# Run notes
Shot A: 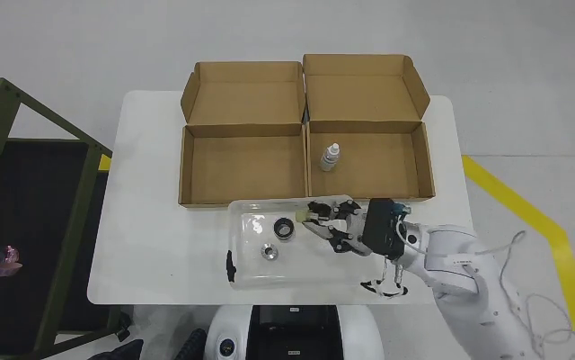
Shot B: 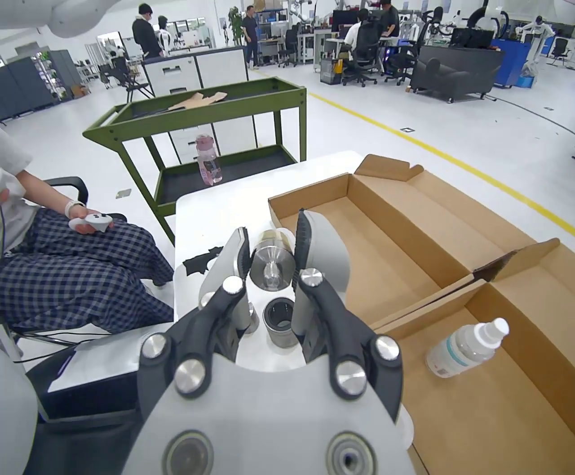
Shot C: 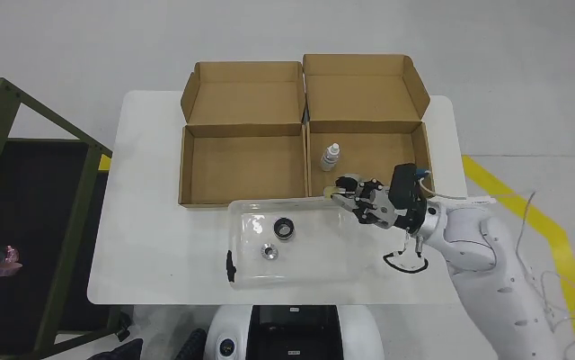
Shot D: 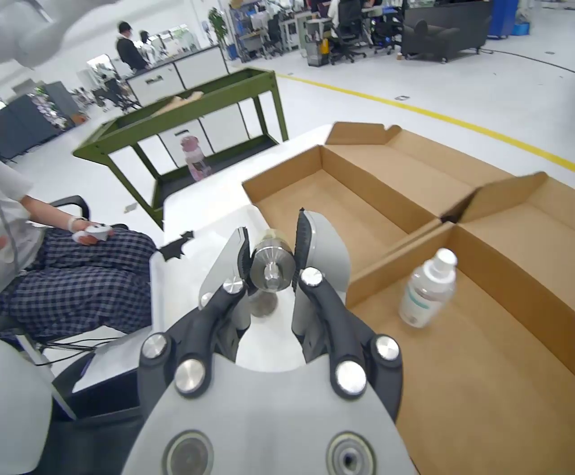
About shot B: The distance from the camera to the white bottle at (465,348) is 21 cm.
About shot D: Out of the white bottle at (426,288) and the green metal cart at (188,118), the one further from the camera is the green metal cart.
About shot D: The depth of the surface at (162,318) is 30 cm.
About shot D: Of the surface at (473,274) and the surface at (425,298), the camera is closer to the surface at (425,298).
